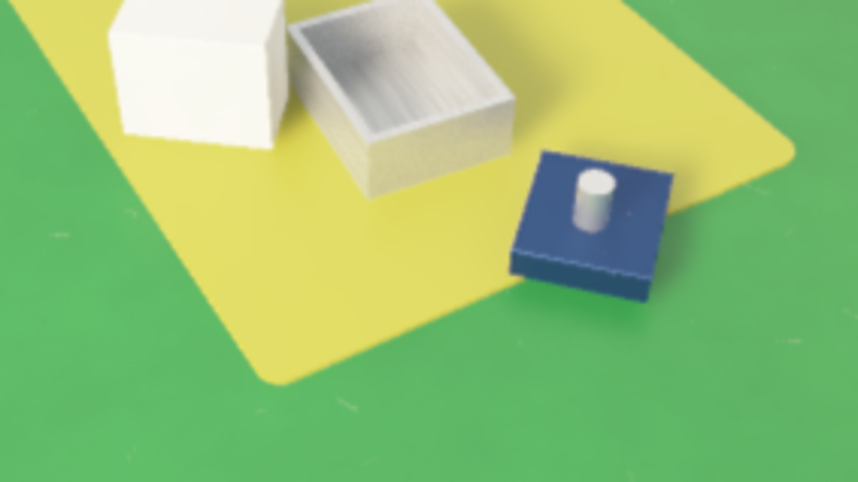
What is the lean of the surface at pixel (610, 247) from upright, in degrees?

89°

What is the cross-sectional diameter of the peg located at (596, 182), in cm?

1.4 cm

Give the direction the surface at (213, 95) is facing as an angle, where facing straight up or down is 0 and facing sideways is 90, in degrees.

90°

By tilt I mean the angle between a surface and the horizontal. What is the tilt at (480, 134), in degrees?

90°

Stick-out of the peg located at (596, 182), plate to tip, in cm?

2.1 cm

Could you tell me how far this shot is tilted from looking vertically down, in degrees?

45°

